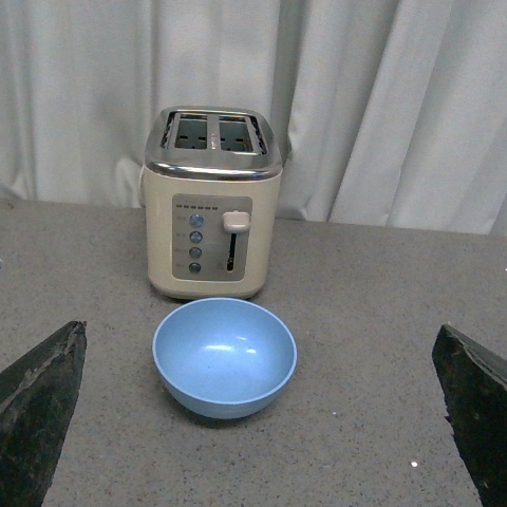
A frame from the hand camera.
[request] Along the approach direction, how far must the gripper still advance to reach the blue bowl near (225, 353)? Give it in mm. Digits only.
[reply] 260
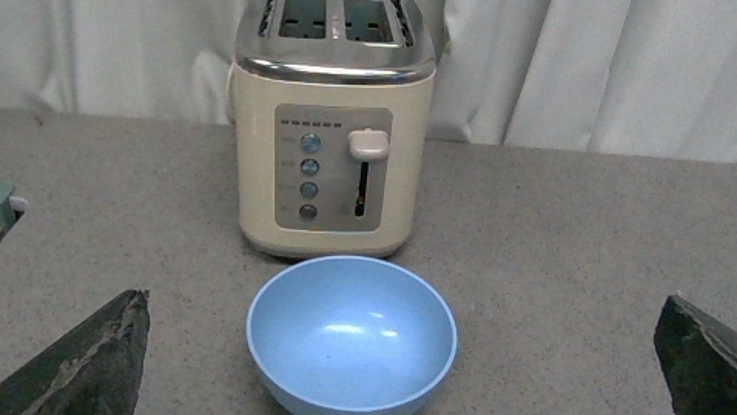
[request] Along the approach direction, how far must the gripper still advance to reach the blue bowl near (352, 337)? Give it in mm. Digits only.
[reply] 260
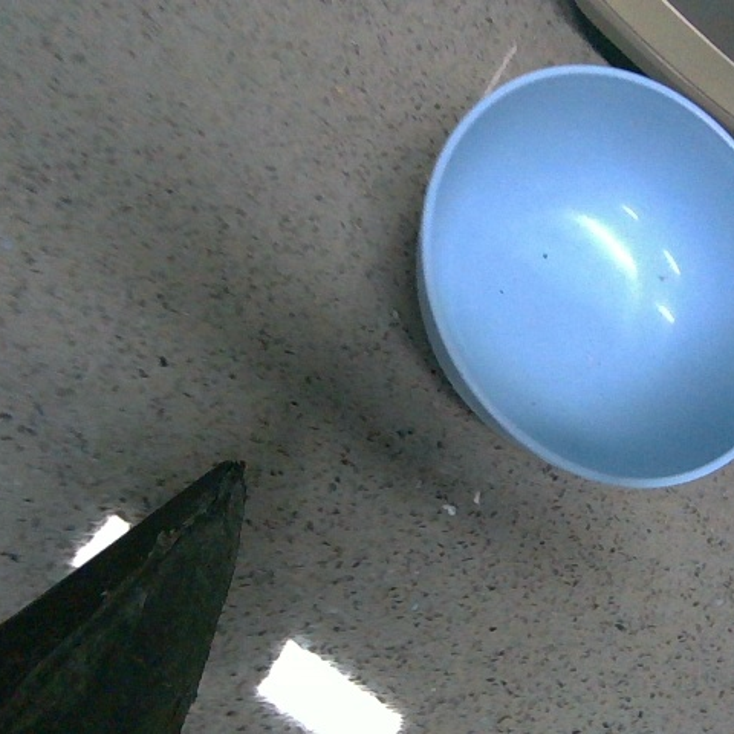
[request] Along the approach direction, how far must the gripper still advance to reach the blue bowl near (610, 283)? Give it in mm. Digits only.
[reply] 150
